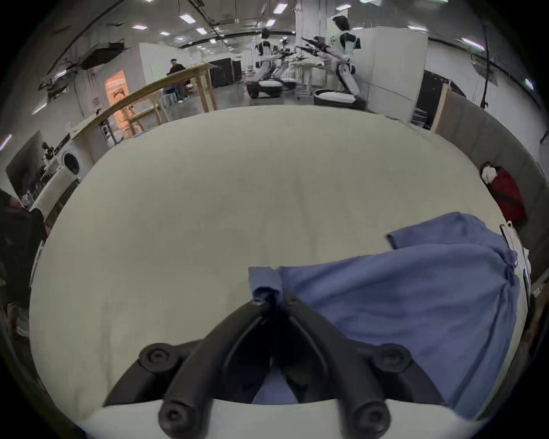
Query: what depth is the spot at pixel (242, 171) at
Result: 24.9cm
Query: Estimate the distance from the camera to the spot at pixel (218, 207).
Result: 20.2cm
Query: What's the length of the vector from the spot at pixel (224, 100) to the spot at pixel (246, 231)?
Result: 419.5cm
Query: Depth to the spot at pixel (394, 124), please.
Result: 51.7cm
Query: Which of these is closer to the viewer: the spot at pixel (288, 153) or the spot at pixel (346, 234)?
Result: the spot at pixel (346, 234)
Query: Estimate how far the spot at pixel (394, 124) lies from the spot at pixel (288, 153) in the physical scene.
Result: 64.3cm
Query: What depth does the camera see the spot at pixel (224, 100) at?
Result: 305.0cm
